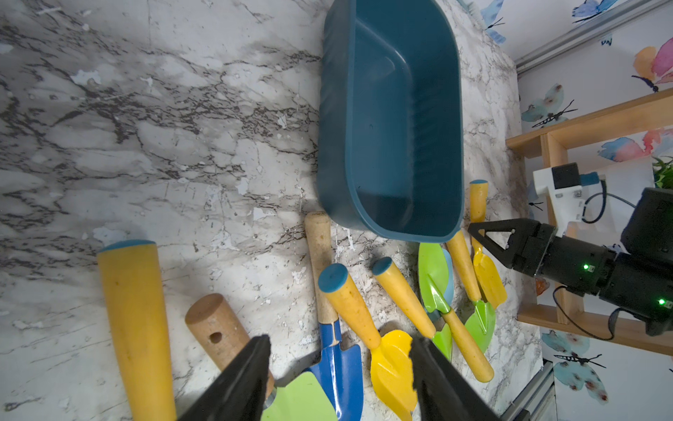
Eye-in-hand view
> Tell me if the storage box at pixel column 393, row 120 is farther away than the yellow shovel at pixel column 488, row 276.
no
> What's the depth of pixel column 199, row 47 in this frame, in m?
0.175 meters
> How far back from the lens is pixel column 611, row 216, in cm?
41.8 centimeters
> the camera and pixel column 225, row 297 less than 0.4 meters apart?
yes
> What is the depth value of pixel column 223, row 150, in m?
0.179 meters
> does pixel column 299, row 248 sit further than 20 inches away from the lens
no
